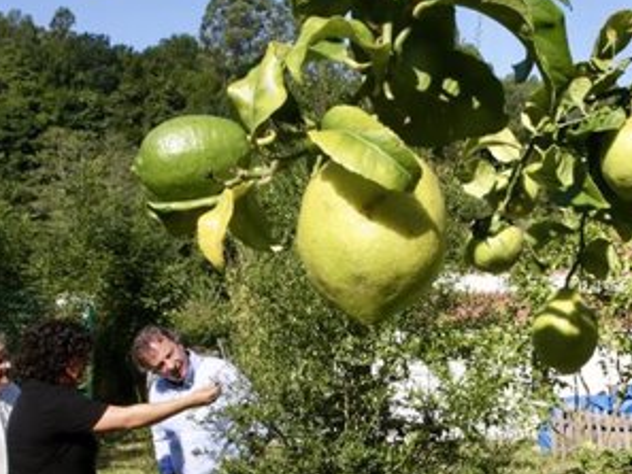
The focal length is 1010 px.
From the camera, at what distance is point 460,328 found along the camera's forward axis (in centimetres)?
517

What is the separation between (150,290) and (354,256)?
14.3 metres

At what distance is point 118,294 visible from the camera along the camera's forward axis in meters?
14.7

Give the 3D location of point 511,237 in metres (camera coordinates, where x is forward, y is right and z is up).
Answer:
(1.19, 0.23, 0.00)

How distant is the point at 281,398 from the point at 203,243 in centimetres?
433

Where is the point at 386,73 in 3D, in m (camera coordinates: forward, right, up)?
(0.71, 0.05, 0.11)

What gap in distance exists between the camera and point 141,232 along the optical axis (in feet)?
49.0

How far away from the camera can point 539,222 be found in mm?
1216

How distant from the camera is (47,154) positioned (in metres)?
26.4

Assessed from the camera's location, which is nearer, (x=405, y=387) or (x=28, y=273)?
(x=405, y=387)

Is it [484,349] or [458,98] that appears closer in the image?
[458,98]

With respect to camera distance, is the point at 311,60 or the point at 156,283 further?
the point at 156,283

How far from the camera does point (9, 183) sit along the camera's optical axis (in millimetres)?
25560

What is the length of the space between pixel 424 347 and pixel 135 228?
409 inches

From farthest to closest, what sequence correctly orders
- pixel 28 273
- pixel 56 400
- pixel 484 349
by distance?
pixel 28 273 → pixel 484 349 → pixel 56 400

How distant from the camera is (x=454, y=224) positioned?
18.0ft

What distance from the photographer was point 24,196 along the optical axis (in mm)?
26080

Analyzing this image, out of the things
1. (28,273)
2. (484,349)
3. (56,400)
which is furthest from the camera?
(28,273)

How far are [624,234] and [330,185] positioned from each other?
21.2 inches

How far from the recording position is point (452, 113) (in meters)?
0.77

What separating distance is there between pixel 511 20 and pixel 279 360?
14.3 ft

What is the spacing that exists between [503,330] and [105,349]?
10210mm

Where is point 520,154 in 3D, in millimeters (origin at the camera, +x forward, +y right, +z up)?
(1080, 220, 90)
